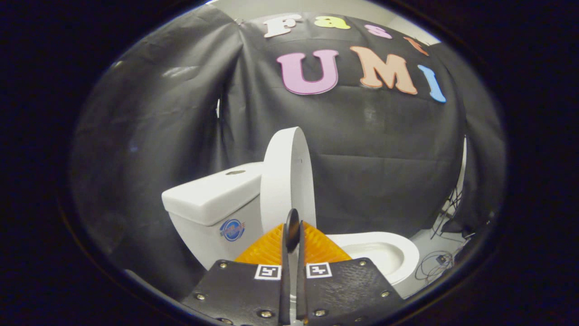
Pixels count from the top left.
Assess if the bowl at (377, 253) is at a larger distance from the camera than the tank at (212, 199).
yes
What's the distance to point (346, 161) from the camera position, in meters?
0.666 m or so.
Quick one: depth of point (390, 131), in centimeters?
58.1 cm from the camera.
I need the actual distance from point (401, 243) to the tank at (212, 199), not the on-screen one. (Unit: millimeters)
Somewhere around 575 mm.
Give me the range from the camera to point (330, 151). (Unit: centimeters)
Depth: 67.7 cm.
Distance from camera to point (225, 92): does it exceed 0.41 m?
yes
